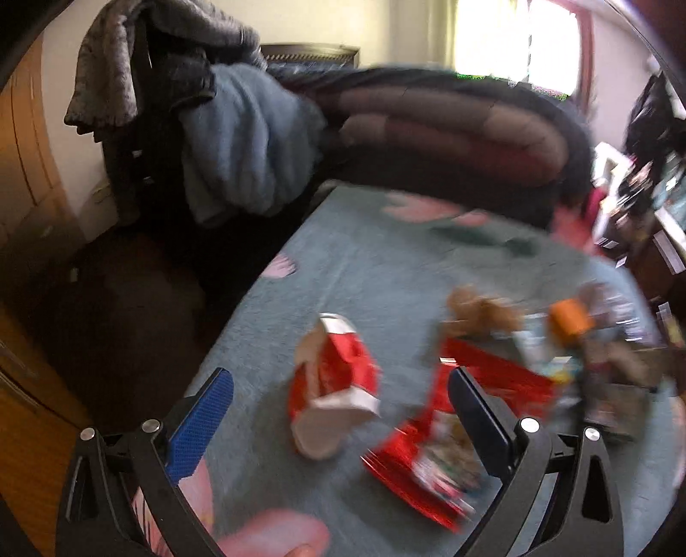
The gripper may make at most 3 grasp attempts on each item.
Query: Estimate depth: the spot at pixel (174,306). Use cm. Tell me briefly.
Result: Its depth is about 90.7 cm.
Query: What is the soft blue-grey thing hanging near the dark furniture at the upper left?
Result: It looks like a piece of clothing or cloth draped over something.
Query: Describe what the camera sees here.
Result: A gripper with two dark fingers hovers over a grey-blue surface with pink floral patterns, where a crumpled red and white item, a shiny red packet and some other clutter are lying. Behind it is a room with folded bedding, hanging clothes and a bright window.
Query: How far is the red snack wrapper located at (429,463) from me, looking through this camera (cm)? Tell me briefly.
Result: Estimated at 11.8 cm.
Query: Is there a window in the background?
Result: Yes, there is.
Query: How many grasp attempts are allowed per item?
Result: Up to 3 grasp attempts are allowed per item.
